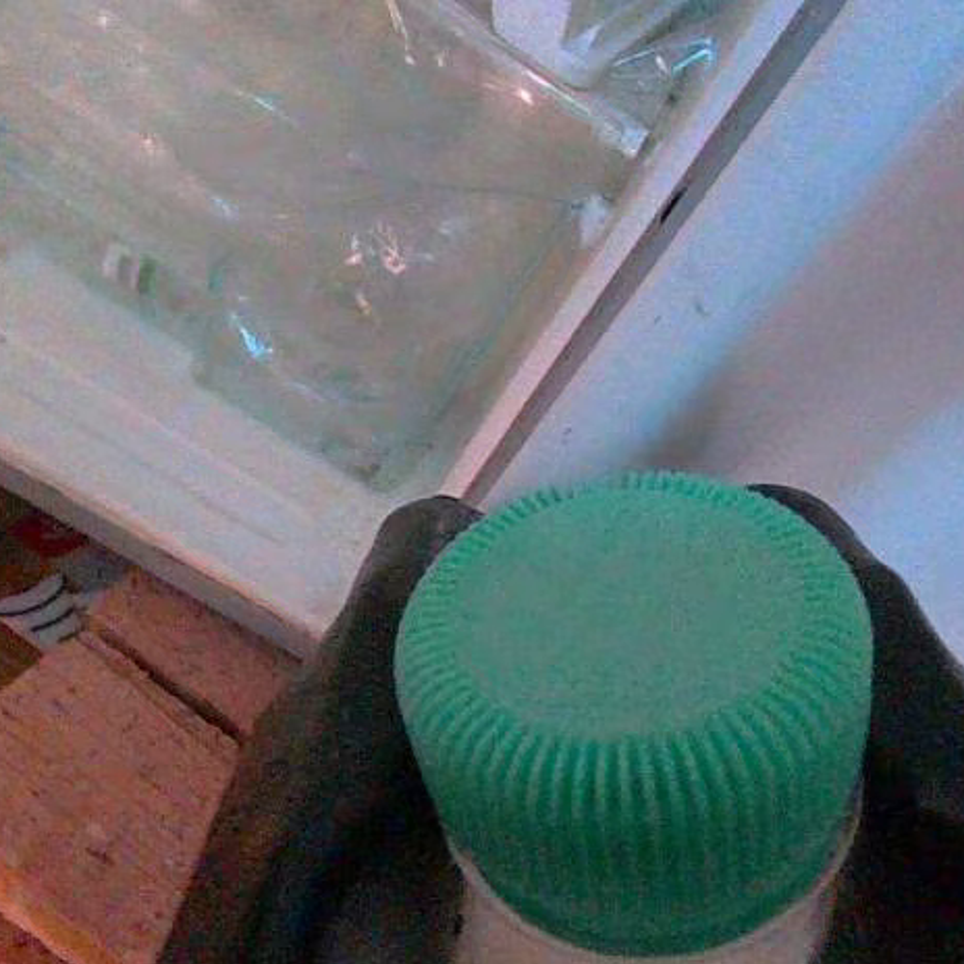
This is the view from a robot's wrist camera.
Do you know how wide the ribbed teal bottle cap is?
3.2 centimetres
If I'm looking through this camera, how far away is the ribbed teal bottle cap?
5.8 centimetres
